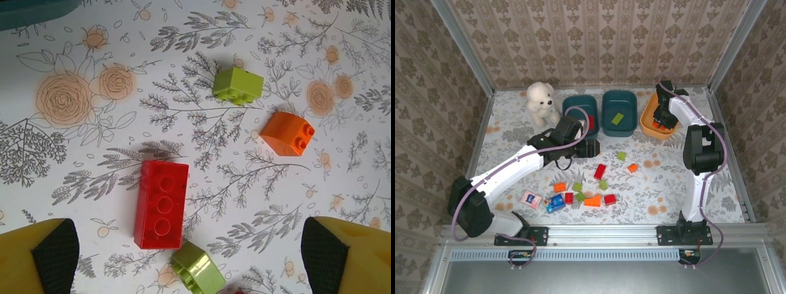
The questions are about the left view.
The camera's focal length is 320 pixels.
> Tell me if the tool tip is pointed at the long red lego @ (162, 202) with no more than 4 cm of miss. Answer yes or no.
No
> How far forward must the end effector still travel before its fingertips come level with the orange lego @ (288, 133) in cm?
Something like 18.5 cm.
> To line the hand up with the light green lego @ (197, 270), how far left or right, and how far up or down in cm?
0.8 cm right and 13.1 cm down, then it's aligned.
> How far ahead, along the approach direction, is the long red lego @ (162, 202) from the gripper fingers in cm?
It's 11.5 cm.
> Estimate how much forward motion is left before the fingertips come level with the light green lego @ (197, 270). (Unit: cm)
Estimated 9.0 cm.
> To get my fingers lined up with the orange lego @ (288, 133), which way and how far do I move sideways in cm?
9.4 cm right.
